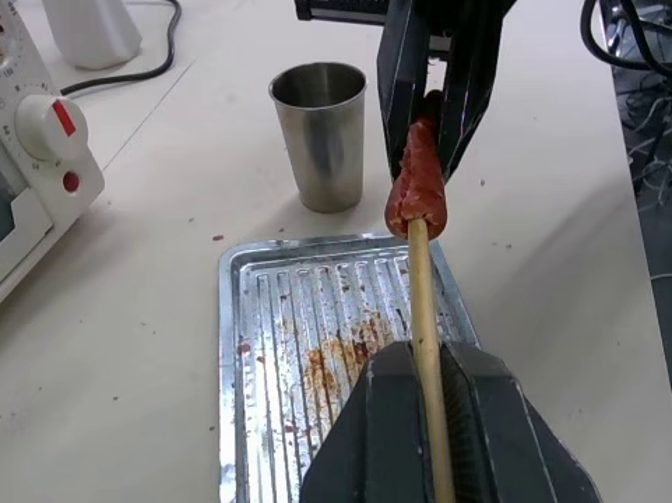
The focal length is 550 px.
Q1. Give the position of the steel cup in the camera frame (x right, y up, z backward), in inches.
A1. [-1.5, 4.7, -13.3]

